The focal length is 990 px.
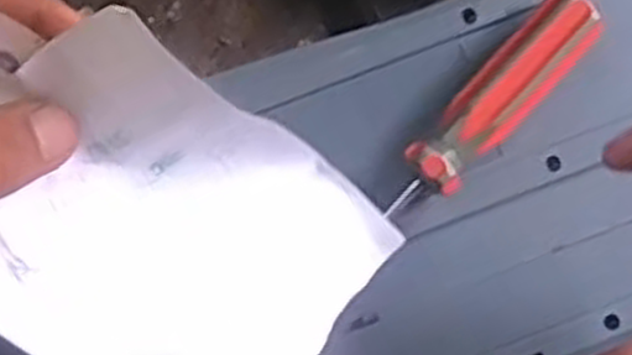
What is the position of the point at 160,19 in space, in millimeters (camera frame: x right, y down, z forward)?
(-136, -137, 863)

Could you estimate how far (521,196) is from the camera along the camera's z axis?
0.38 meters

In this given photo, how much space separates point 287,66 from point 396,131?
4.8cm

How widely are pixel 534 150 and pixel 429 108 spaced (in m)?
0.04

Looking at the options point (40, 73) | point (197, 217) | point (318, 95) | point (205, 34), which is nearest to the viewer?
point (40, 73)

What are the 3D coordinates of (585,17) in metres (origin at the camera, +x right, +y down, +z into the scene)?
(0.096, -0.057, 0.367)

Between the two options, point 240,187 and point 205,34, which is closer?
point 240,187

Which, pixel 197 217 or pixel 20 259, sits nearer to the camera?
pixel 20 259

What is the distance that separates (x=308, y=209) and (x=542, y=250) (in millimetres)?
117

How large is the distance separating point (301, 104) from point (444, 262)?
0.08 metres

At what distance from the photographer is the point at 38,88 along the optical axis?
26.1 cm

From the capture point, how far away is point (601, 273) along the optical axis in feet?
1.24

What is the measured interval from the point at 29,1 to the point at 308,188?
0.10 metres

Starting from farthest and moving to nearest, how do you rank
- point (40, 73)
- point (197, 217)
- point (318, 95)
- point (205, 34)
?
point (205, 34)
point (318, 95)
point (197, 217)
point (40, 73)

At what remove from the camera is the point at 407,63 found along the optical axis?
38.0cm

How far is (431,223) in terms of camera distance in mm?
388

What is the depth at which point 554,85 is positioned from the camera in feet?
1.23

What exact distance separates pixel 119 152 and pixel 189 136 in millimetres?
21

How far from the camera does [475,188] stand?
387 mm

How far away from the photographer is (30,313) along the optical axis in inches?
10.45

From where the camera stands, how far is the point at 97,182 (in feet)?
0.92

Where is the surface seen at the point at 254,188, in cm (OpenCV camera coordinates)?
(-1.9, 0.3, 30.2)

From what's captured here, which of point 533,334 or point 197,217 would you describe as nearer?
point 197,217
